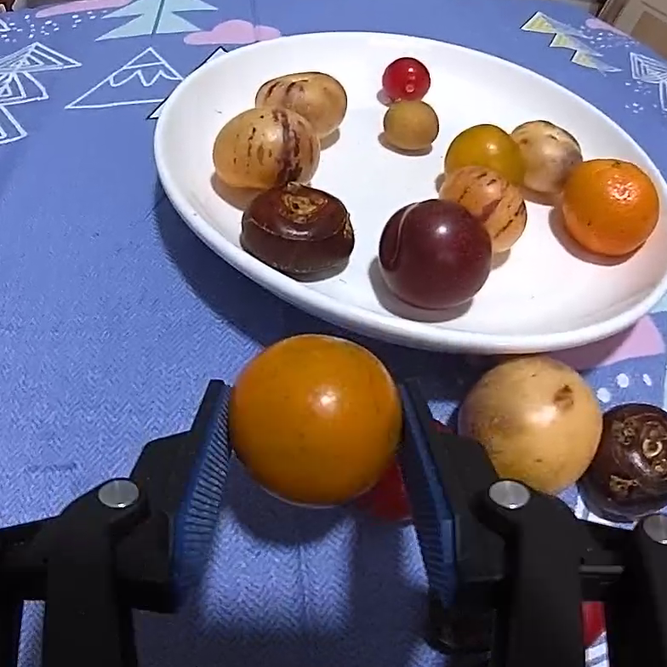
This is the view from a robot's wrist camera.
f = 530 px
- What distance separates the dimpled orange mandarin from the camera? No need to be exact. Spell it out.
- twenty centimetres
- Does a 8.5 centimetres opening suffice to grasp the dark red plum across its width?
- yep
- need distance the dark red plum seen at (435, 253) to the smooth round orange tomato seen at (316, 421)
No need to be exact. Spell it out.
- nine centimetres
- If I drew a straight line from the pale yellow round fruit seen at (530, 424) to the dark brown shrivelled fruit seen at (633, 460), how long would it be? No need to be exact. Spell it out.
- five centimetres
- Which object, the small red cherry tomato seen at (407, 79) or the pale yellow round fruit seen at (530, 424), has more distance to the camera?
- the small red cherry tomato
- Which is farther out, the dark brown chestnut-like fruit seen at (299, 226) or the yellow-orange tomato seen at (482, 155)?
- the yellow-orange tomato
